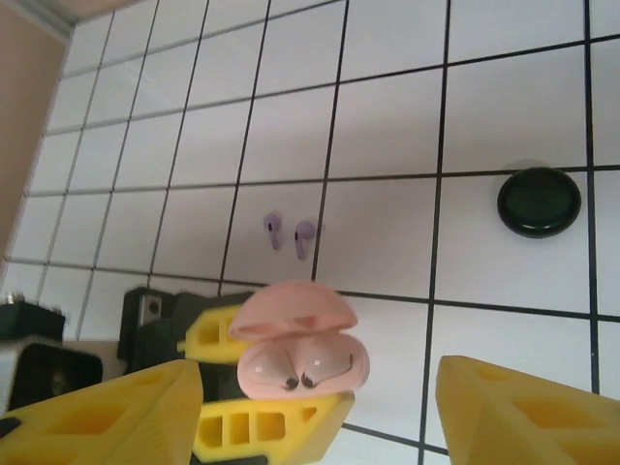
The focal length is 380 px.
If the two vertical halves of the frame changed places, would the black round disc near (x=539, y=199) be found to the left of the centre line? yes
If the black round disc were shoved to the left across the picture, would it head toward the edge or the middle? the middle
